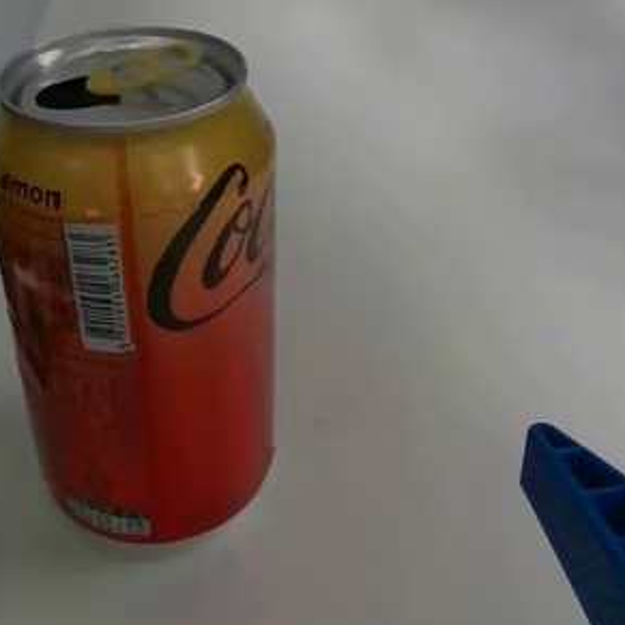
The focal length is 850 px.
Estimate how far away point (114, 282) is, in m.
0.169
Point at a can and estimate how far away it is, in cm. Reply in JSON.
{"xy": [144, 312], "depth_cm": 17.3}
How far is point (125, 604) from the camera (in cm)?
20.6
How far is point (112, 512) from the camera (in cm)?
21.2
